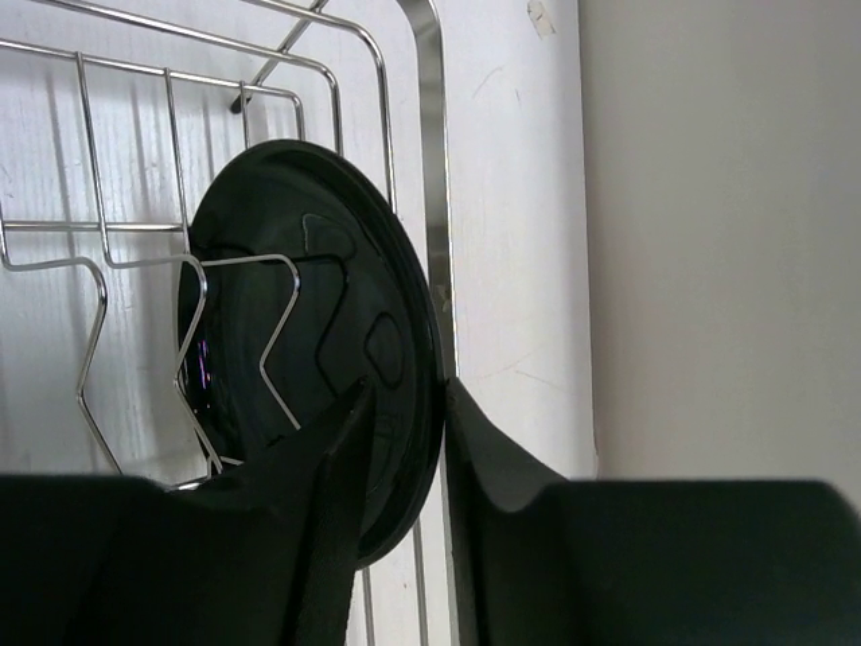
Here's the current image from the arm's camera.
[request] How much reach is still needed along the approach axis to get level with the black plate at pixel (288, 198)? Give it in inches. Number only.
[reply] 2.4
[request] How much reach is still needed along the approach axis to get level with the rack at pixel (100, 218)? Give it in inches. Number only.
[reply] 3.2
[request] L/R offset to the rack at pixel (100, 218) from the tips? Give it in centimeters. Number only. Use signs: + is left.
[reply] 12.5
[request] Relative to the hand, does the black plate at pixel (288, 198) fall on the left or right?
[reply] left
